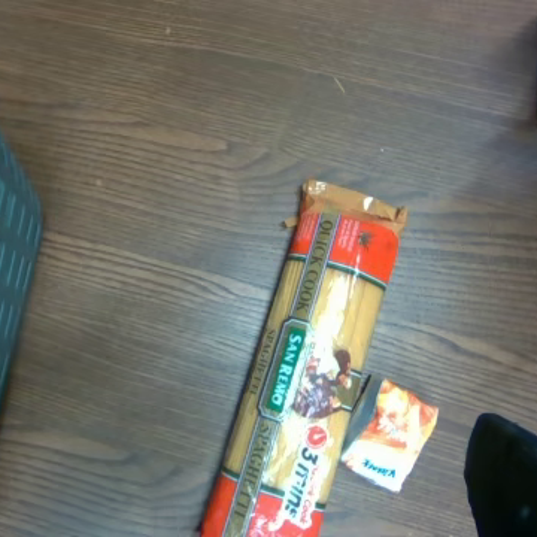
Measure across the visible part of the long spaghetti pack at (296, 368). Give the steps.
Actual size ≈ 8.5 cm
Endpoints: (256, 356), (360, 388)
Size in the image = √((360 - 256)² + (388 - 356)²) = 109 px
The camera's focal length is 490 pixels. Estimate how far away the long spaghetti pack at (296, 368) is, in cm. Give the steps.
Distance = focal length × actual size / size in the image = 490 × 8.5 / 109 = 38.2 cm
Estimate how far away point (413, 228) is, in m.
0.43
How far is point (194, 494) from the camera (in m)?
0.39
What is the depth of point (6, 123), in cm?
44.3
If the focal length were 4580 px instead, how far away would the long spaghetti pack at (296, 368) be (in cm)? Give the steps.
Distance = focal length × actual size / size in the image = 4580 × 8.5 / 109 = 357.2 cm
